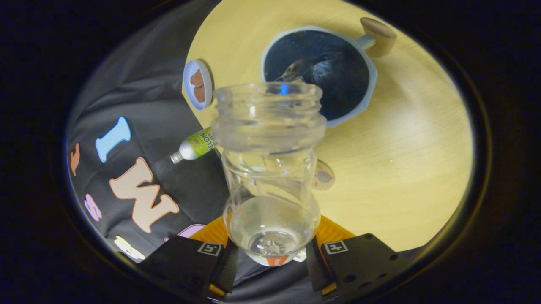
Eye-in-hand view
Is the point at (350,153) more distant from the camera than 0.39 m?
Nope
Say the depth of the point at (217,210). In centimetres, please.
Approx. 63.6 cm
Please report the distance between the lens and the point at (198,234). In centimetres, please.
Approx. 7.9 cm
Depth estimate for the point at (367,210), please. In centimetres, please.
Approx. 24.1 cm
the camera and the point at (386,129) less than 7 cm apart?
Nope
